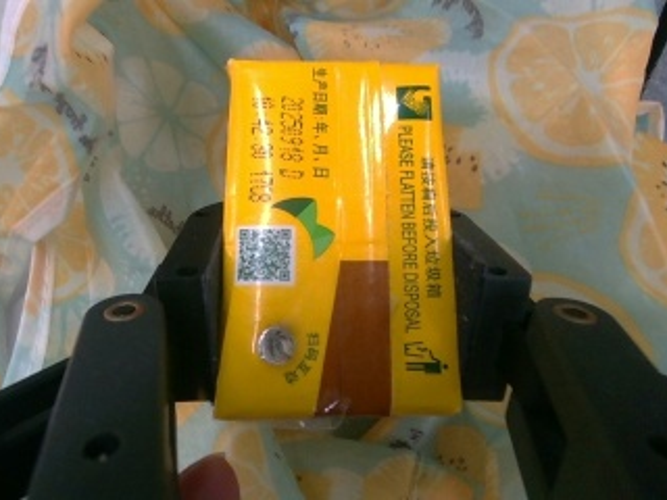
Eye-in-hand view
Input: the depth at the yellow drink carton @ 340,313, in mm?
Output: 84 mm
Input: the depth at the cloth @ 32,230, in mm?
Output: 130 mm
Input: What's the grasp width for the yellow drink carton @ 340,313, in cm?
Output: 4.4 cm
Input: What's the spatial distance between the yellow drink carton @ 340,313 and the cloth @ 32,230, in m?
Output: 0.098 m
